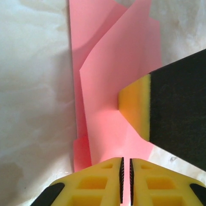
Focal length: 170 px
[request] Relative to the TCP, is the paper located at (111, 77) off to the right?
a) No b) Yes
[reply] a) No
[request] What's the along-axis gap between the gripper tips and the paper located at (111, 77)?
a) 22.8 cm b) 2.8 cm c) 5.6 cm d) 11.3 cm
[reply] c) 5.6 cm
